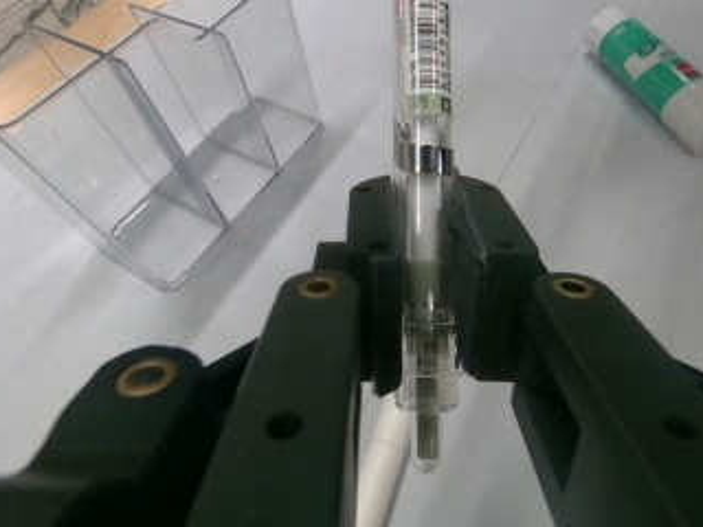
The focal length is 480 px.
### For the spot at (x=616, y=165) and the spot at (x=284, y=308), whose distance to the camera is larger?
The spot at (x=616, y=165).

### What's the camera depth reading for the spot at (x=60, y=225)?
26.4cm.

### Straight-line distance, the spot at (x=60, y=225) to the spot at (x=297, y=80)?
14.8cm.

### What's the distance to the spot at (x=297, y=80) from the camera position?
23.9cm.

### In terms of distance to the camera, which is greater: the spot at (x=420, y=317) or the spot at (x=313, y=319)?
The spot at (x=420, y=317).

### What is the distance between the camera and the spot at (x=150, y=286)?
23.2cm.

